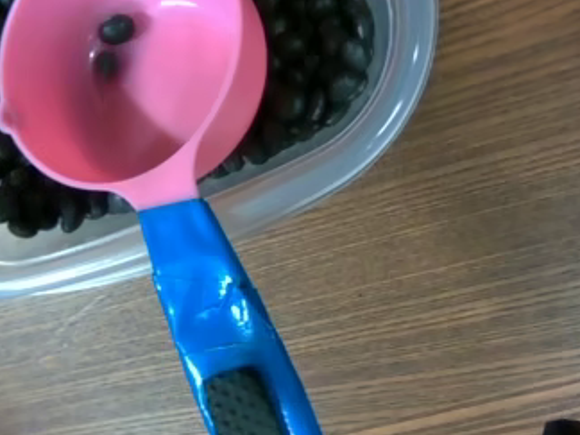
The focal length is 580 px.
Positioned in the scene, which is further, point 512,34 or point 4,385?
point 4,385

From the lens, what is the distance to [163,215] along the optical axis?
5.44 inches

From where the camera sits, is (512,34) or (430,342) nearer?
(512,34)

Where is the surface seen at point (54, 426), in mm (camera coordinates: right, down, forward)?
(-104, 92, 248)

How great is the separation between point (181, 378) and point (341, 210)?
0.10 metres

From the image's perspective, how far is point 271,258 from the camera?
0.719ft

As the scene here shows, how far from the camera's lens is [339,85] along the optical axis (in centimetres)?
17.0

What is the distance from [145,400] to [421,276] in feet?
0.41

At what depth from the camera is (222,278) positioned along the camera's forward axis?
0.13 metres

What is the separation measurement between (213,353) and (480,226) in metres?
0.12

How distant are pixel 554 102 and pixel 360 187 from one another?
0.07 m

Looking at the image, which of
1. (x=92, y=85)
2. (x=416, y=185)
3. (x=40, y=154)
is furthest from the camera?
(x=416, y=185)

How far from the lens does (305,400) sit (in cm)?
12.9

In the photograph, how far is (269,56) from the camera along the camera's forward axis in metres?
0.17

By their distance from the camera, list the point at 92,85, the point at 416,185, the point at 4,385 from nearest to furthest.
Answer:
the point at 92,85
the point at 416,185
the point at 4,385

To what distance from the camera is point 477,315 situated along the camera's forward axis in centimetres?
21.1

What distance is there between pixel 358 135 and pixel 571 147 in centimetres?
9.7

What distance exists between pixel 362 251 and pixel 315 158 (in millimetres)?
79

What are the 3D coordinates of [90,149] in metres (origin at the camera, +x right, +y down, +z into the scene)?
(-0.058, -0.020, 0.168)

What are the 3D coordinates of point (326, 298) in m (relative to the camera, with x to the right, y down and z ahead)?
(0.014, 0.030, 0.218)

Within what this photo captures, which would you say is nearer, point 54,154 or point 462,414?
point 54,154

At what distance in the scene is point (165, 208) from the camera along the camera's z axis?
0.14 metres

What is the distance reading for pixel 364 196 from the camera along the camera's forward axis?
0.687 feet
